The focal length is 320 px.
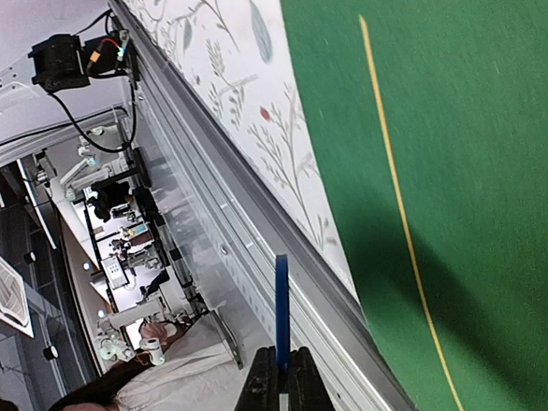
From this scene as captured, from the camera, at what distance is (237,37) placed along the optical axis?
0.440ft

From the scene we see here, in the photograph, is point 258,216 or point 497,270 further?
point 258,216

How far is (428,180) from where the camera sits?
0.07 meters

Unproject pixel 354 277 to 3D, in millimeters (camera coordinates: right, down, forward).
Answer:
(32, 29, 121)

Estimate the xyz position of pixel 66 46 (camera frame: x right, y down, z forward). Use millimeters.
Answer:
(-318, -240, 373)

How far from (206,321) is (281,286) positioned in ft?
3.42

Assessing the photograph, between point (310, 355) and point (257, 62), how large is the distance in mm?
114

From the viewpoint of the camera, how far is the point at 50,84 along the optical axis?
1.245ft

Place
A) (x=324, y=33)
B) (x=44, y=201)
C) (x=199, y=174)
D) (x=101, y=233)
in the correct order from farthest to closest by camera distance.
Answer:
(x=101, y=233) → (x=44, y=201) → (x=199, y=174) → (x=324, y=33)

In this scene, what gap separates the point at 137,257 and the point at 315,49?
3.65 meters

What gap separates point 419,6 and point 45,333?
5.51 meters

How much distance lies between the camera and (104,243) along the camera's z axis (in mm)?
3564

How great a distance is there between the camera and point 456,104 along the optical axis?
0.06 m

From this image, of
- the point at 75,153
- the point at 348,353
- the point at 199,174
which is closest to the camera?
the point at 348,353

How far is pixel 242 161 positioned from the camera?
0.22 m

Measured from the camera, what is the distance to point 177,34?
0.20 metres

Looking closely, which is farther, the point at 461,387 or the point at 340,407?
the point at 340,407

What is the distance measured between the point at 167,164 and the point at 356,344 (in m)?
0.33

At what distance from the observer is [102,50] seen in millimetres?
404

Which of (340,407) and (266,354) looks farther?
(340,407)

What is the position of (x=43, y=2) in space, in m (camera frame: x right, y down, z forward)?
(-0.474, -0.408, 0.437)

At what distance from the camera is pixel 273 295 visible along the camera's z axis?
8.95 inches

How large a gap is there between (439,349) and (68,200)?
1.52 m
